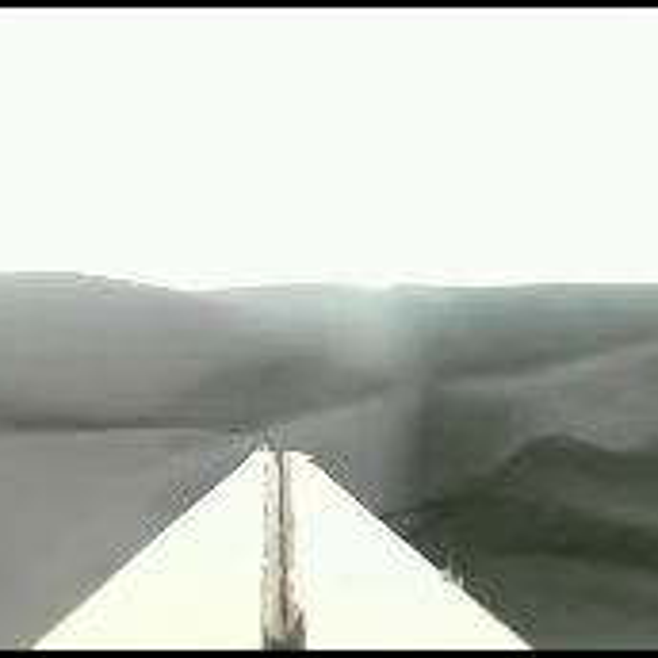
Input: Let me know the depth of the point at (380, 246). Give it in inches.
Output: Roughly 15.0 inches
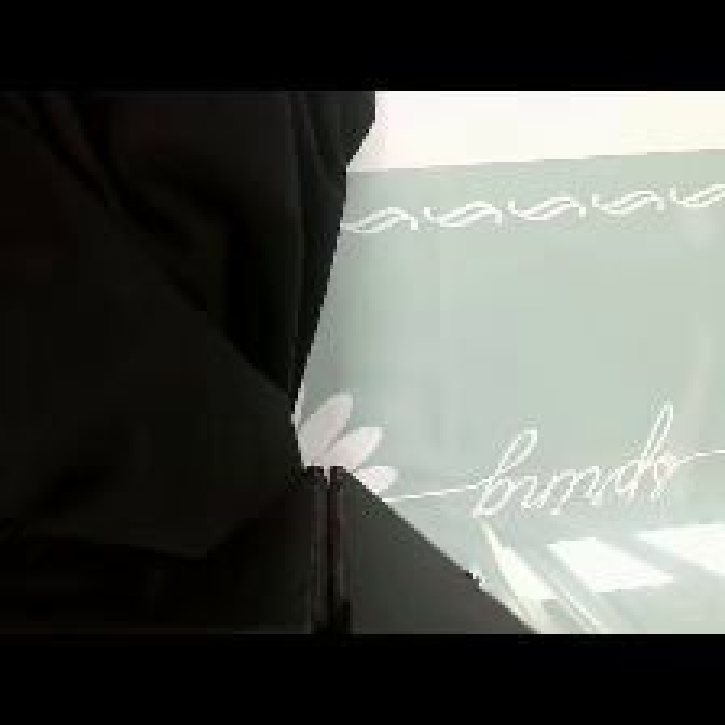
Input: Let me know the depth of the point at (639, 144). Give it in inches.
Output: Roughly 12.2 inches
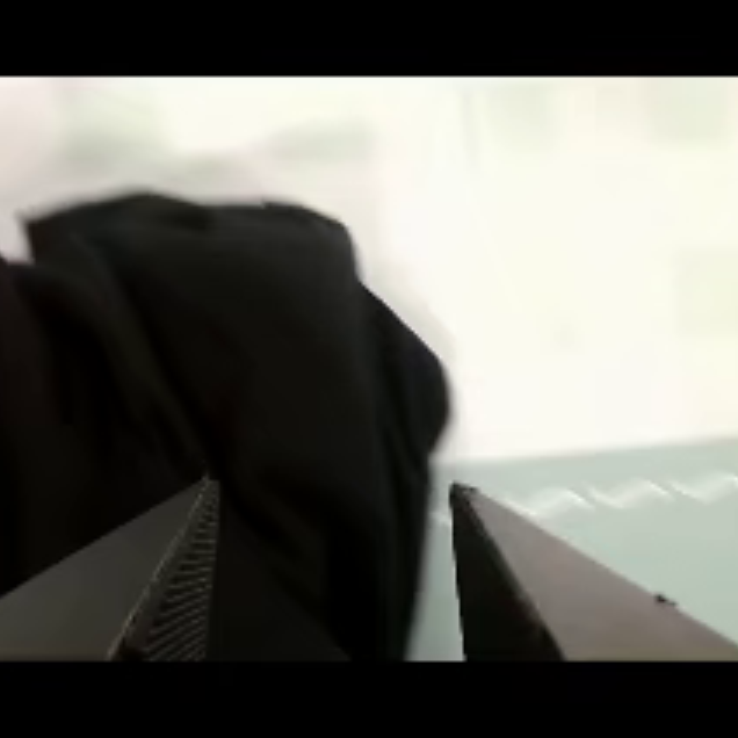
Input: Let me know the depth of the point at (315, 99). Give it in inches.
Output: Roughly 13.2 inches
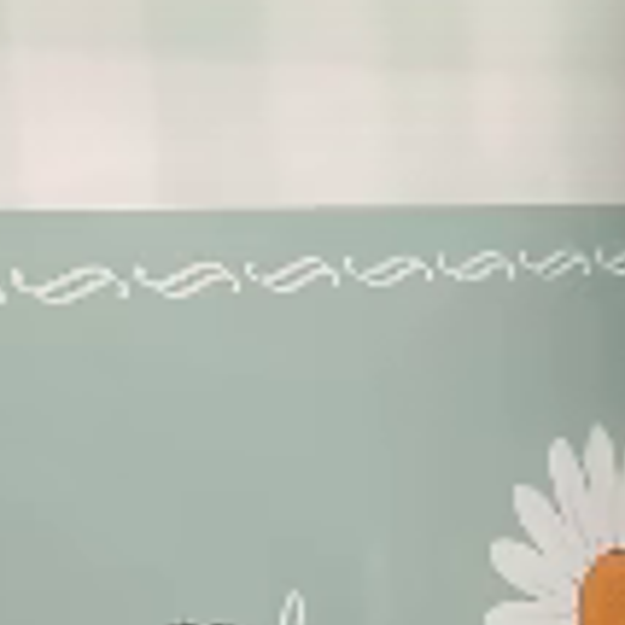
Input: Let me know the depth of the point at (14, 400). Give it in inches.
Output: Roughly 13.3 inches
